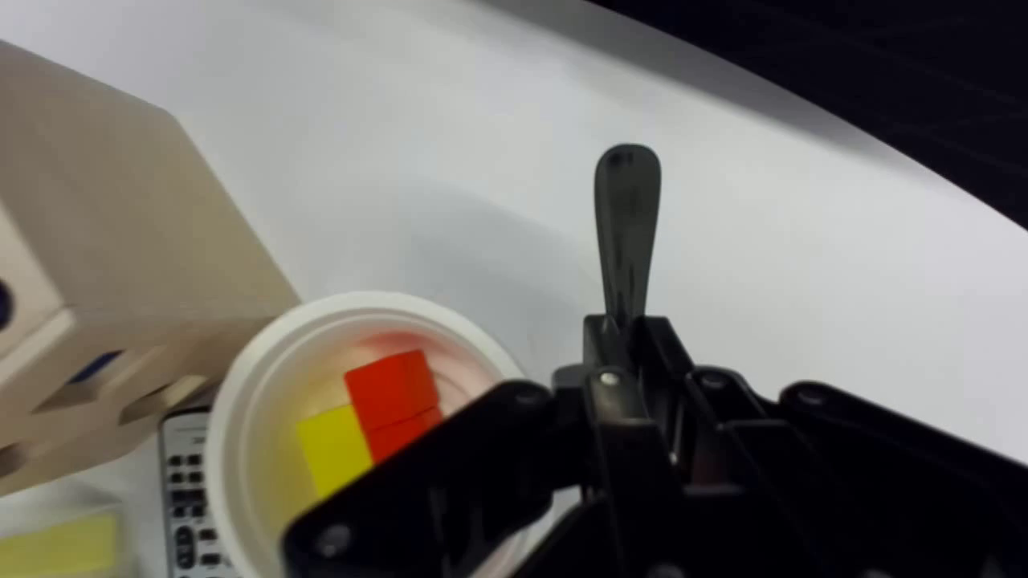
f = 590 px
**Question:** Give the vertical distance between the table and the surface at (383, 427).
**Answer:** 3.5 cm.

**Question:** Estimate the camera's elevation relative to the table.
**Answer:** 29.7 cm.

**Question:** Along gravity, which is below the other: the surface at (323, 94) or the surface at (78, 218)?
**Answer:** The surface at (323, 94).

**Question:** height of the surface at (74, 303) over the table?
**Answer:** 13.6 cm.

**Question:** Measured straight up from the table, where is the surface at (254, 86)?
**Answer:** 0.0 cm.

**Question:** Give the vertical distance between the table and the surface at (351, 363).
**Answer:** 2.2 cm.

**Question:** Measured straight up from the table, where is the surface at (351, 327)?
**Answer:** 3.5 cm.

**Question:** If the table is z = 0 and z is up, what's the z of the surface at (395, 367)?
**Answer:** 2.9 cm.

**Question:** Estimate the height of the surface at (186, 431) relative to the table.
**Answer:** 2.1 cm.

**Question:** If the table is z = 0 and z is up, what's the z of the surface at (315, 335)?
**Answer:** 4.5 cm.

